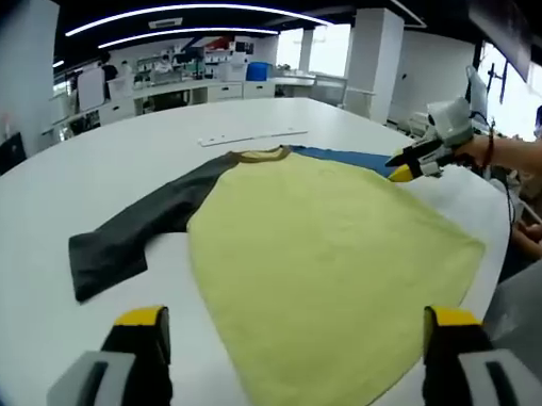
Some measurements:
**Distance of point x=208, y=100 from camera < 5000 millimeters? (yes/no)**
Yes.

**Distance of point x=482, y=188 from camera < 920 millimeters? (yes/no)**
Yes.

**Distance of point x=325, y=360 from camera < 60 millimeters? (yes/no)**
No.

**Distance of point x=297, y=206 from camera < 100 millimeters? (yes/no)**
No.

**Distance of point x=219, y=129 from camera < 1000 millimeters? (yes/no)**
Yes.

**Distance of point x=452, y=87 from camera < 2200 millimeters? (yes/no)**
No.

